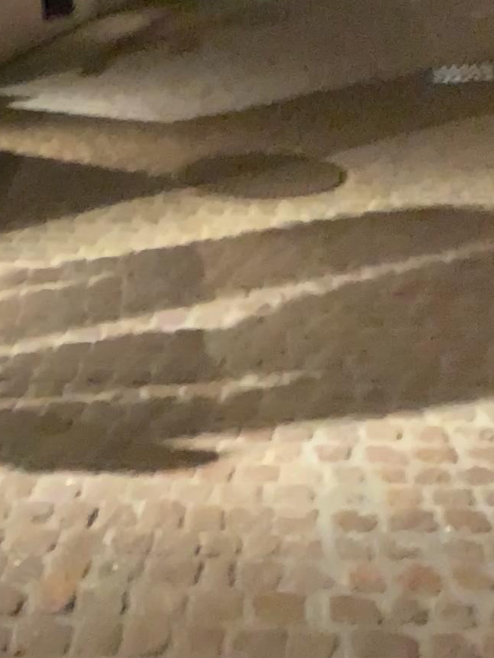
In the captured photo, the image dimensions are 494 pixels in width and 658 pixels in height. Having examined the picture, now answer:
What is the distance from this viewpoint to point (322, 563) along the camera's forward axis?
242 centimetres

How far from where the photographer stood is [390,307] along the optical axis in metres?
3.73

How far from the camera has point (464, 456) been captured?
2.84 meters

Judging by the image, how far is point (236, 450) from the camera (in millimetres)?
2867

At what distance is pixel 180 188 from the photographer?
193 inches

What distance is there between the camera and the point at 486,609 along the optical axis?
2273 mm

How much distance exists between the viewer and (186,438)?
2.92 metres

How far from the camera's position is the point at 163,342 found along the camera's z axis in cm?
349

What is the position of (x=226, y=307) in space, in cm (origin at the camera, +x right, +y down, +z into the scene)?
(-7, -6, 373)

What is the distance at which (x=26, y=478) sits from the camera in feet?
8.93
